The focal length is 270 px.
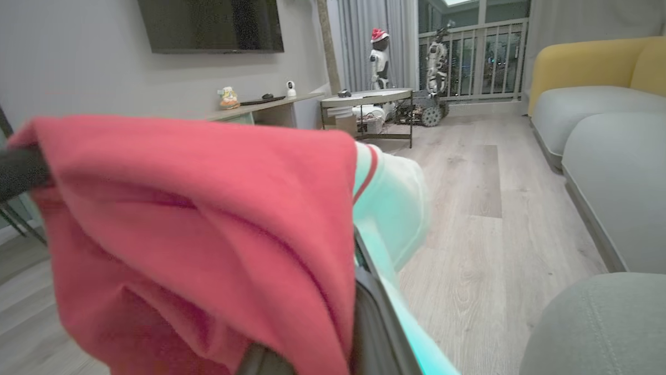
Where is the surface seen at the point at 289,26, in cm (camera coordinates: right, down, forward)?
(-40.4, -151.1, 257.9)

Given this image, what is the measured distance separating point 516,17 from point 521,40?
261mm

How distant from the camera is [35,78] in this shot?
116.0 cm

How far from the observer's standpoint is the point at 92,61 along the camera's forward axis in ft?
4.397

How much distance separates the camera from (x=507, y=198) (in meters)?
1.326

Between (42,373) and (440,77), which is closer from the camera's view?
(42,373)

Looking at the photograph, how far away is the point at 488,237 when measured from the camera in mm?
1064

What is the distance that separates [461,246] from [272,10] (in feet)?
7.698

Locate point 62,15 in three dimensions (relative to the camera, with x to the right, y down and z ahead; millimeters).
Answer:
(-1267, -808, 1214)

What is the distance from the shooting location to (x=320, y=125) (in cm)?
248.1

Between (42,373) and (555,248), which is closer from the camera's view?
(42,373)

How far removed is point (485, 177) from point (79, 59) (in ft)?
7.216

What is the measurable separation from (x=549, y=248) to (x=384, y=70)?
109.44 inches

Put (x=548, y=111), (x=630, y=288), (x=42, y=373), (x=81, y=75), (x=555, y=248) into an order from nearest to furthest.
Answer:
(x=630, y=288) → (x=42, y=373) → (x=555, y=248) → (x=81, y=75) → (x=548, y=111)

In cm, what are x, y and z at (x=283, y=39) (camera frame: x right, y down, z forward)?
(-45.1, -136.0, 252.5)

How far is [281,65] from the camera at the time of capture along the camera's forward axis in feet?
8.276

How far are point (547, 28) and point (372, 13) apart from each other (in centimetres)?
180.6

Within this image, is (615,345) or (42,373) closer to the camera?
(615,345)

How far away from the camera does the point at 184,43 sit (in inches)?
66.19

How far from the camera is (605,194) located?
87.6cm

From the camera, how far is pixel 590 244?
951mm

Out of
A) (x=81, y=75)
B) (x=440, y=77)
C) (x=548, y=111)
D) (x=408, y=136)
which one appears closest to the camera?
(x=81, y=75)

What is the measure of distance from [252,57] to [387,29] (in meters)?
1.884
